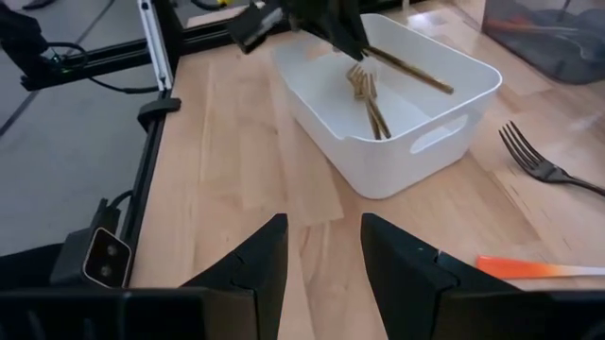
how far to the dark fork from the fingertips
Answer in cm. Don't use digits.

Twenty-six centimetres

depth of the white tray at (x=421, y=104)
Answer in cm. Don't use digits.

Thirty-four centimetres

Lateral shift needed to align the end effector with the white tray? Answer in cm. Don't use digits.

Thirteen centimetres to the right

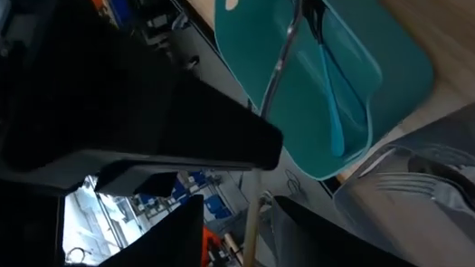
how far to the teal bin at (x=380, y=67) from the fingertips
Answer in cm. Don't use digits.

Fifteen centimetres

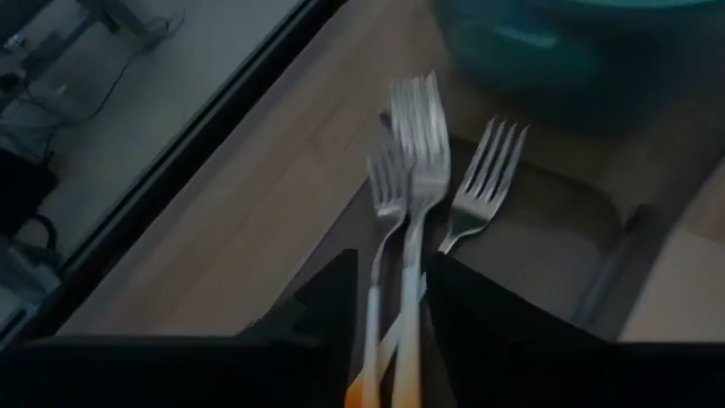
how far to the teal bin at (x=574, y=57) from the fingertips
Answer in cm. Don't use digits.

Eleven centimetres

